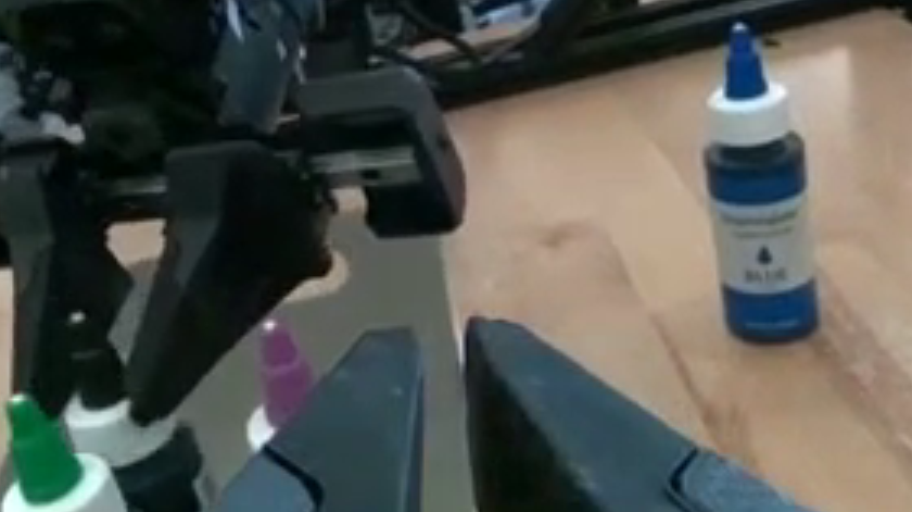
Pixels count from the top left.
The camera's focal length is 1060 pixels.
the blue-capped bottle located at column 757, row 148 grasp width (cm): 3.3
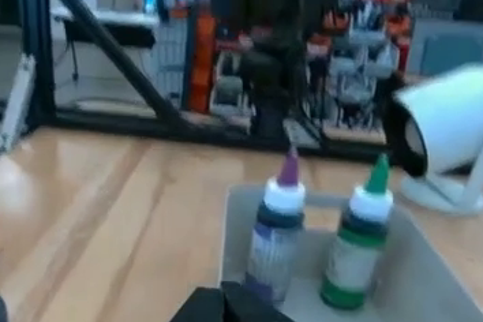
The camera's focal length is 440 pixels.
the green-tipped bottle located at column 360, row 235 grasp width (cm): 3.3
